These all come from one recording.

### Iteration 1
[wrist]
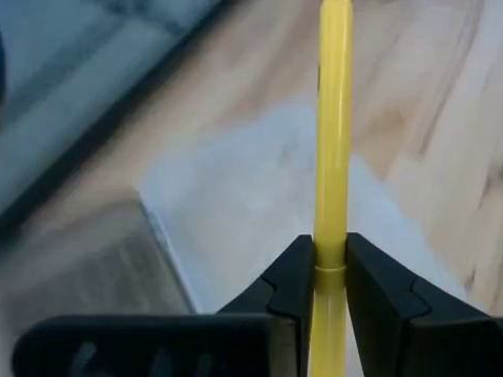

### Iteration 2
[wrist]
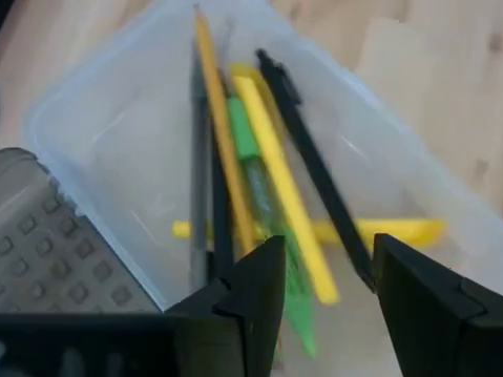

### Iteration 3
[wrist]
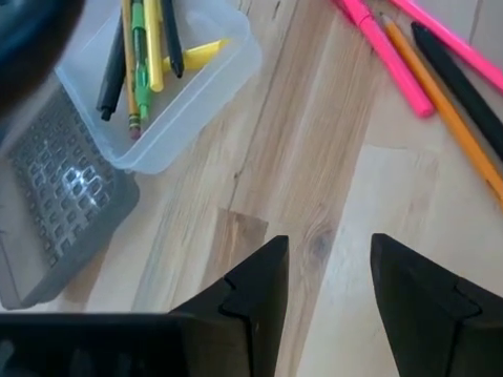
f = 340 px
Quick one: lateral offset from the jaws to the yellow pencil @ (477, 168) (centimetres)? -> 7.8 cm to the right
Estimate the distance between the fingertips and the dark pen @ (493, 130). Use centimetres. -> 11.3 cm
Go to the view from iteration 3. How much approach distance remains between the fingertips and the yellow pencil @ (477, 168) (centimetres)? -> 6.7 cm
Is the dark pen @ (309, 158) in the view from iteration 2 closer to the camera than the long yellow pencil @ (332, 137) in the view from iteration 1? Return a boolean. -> False
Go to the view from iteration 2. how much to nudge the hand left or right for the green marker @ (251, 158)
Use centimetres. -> 3.5 cm to the left
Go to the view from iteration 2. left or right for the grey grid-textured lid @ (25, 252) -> Left
